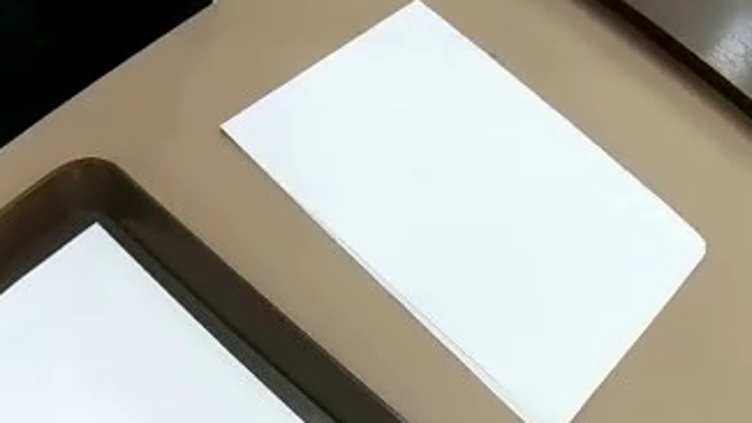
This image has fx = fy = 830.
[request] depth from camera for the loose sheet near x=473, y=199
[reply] 56.5 centimeters
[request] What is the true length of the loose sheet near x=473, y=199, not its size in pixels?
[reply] 29.8 centimeters
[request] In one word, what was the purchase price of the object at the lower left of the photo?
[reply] Indeterminable
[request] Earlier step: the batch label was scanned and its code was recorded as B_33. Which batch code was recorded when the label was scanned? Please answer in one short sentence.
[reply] The recorded batch code was B_33.
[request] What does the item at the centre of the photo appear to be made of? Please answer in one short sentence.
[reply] It appears to be made of paper.
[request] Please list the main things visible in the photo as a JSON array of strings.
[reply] ["white sheet on the tabletop", "dark tray", "white sheet in the tray", "tan tabletop"]
